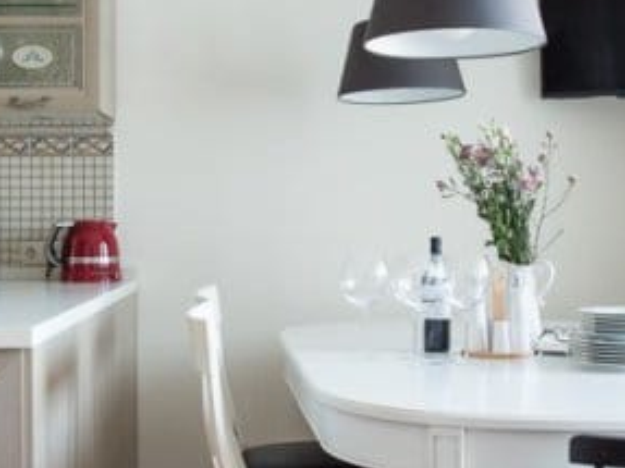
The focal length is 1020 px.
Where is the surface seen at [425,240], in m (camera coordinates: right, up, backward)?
(0.40, -0.02, -3.67)

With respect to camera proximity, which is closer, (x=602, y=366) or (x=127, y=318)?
(x=602, y=366)

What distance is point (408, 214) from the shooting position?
365 cm

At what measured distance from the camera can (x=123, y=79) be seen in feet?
11.8

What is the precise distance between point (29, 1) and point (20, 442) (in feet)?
6.01

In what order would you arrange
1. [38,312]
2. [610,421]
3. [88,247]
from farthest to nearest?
[88,247] > [38,312] > [610,421]

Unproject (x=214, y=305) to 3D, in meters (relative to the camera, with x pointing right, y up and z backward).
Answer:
(-0.23, -0.17, -2.40)

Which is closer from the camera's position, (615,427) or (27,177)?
(615,427)

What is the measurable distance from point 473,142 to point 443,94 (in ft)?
1.53

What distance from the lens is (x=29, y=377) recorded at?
192cm

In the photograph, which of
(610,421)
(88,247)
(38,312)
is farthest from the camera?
(88,247)

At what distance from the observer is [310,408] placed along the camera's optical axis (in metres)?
2.09

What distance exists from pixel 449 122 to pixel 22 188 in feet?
5.03

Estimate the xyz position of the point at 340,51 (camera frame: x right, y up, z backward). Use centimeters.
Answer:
(10, 65, -365)

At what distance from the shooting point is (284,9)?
3.64 meters

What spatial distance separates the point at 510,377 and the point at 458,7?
75cm

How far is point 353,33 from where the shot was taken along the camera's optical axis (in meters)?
3.11

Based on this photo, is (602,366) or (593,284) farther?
(593,284)

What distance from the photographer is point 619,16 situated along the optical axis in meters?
3.49

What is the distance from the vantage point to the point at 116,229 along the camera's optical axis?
3585mm

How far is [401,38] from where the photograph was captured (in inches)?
90.5

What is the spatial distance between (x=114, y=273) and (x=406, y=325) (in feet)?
3.23

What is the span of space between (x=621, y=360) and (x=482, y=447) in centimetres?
63
